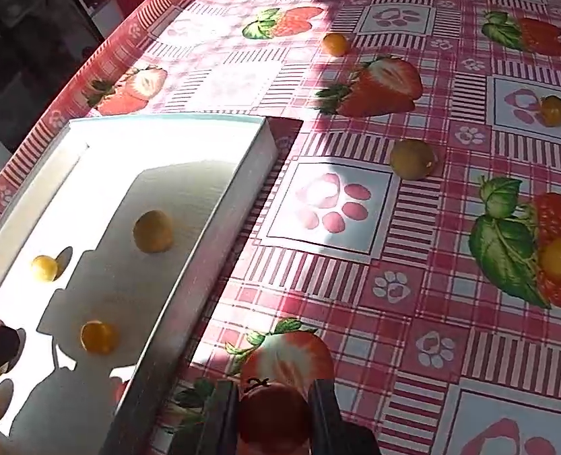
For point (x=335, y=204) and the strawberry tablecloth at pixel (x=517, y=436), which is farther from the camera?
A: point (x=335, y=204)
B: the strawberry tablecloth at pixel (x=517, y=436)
A
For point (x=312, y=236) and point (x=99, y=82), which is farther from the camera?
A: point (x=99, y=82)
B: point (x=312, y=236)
A
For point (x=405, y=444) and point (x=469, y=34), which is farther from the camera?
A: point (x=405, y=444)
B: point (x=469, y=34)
B
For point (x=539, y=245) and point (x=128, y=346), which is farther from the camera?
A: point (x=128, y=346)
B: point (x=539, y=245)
A
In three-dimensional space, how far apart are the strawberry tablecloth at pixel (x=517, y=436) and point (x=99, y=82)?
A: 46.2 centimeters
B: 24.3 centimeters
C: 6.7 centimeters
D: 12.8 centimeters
A
